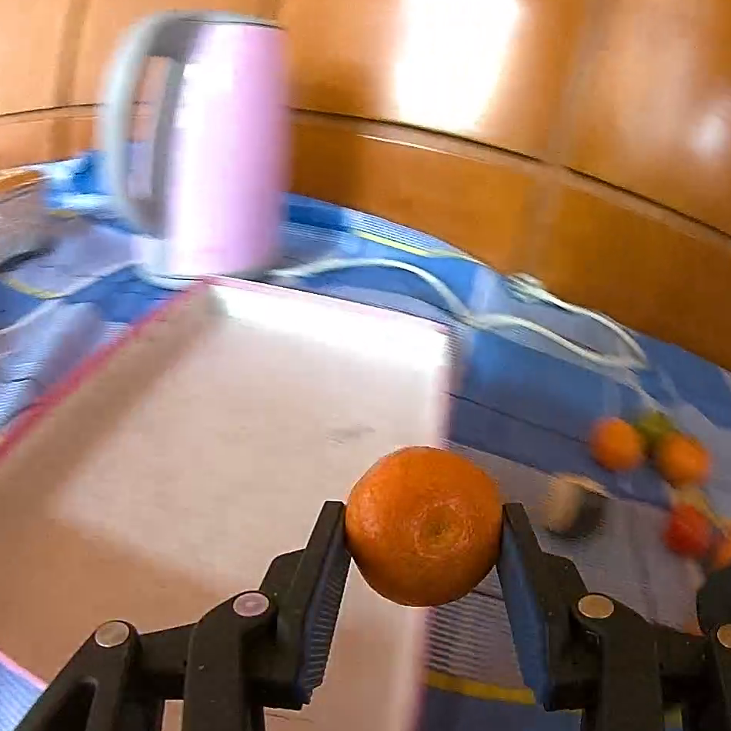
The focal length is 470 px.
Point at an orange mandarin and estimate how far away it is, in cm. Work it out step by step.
Location: (423, 525)
Edges: (345, 526), (501, 526)
Apparent span = 501 - 345 = 156 px
Actual span ≈ 3.6 cm
Distance from the camera = focal length * actual span / apparent span = 470 * 3.6 / 156 = 10.8 cm
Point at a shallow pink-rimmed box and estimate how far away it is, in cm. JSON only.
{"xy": [179, 408], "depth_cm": 24.1}
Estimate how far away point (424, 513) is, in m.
0.102
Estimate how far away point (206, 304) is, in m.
0.326
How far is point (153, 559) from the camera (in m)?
0.160
